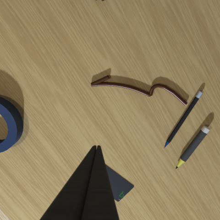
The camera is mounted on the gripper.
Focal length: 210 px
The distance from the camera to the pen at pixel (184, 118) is 38.5 cm.
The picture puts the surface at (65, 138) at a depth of 43.1 cm.
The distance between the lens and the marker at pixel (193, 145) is 39.3 cm.
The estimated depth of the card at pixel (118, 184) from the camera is 45.0 cm.
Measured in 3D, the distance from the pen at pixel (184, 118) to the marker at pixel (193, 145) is 5.7 cm.
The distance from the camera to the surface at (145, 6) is 34.4 cm.
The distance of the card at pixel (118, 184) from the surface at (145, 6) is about 34.4 cm.
